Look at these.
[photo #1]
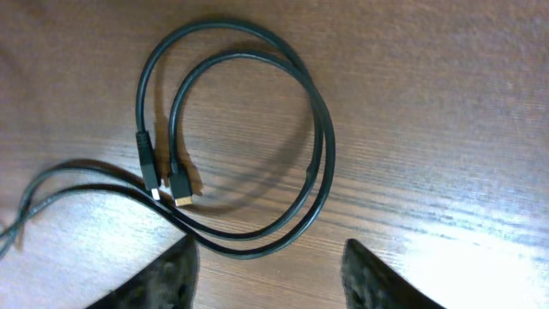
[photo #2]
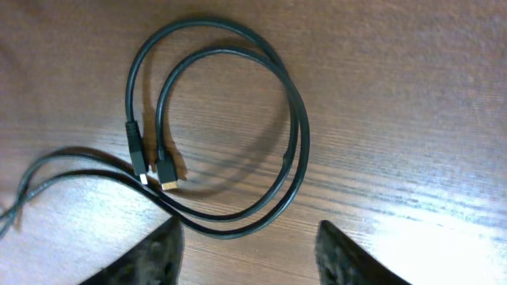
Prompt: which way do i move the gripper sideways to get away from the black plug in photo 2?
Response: Right

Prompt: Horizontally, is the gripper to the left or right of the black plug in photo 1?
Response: Right

